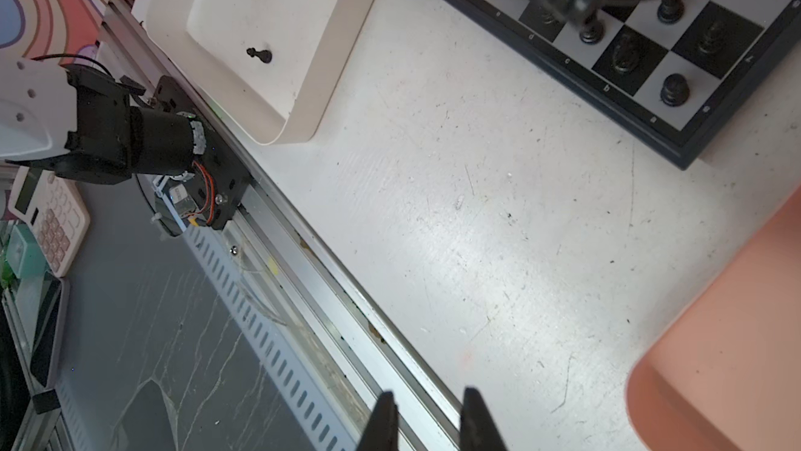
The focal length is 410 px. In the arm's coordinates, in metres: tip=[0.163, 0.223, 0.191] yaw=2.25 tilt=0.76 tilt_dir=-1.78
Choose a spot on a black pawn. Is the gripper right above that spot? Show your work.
Black pawn: pixel (669, 15)
Where the gripper would land: (571, 293)
Error right in the picture: about 0.059 m
Error up in the picture: about 0.139 m
Picture right, in the arm's axes = (cos(yaw), sin(yaw)) = (cos(2.25), sin(2.25)) = (-0.628, 0.778)
Picture up, in the arm's axes = (-sin(yaw), cos(yaw)) = (-0.778, -0.628)
Move = error right * picture right + error up * picture up = 0.059 * (-0.628, 0.778) + 0.139 * (-0.778, -0.628) = (-0.145, -0.041) m
Target = tip + move = (0.163, 0.223) + (-0.145, -0.041) = (0.018, 0.182) m
Distance to move = sqrt((-0.145)^2 + (-0.041)^2) = 0.151 m
Lined up (within 0.02 m)? 0.151 >= 0.02, so no
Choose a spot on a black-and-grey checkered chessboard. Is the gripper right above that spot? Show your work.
Black-and-grey checkered chessboard: pixel (766, 12)
Where the gripper would land: (571, 293)
Error right in the picture: about 0.098 m
Error up in the picture: about 0.131 m
Picture right, in the arm's axes = (cos(yaw), sin(yaw)) = (cos(2.25), sin(2.25)) = (-0.628, 0.778)
Picture up, in the arm's axes = (-sin(yaw), cos(yaw)) = (-0.778, -0.628)
Move = error right * picture right + error up * picture up = 0.098 * (-0.628, 0.778) + 0.131 * (-0.778, -0.628) = (-0.163, -0.006) m
Target = tip + move = (0.163, 0.223) + (-0.163, -0.006) = (0.000, 0.217) m
Distance to move = sqrt((-0.163)^2 + (-0.006)^2) = 0.163 m
Lined up (within 0.02 m)? 0.163 >= 0.02, so no
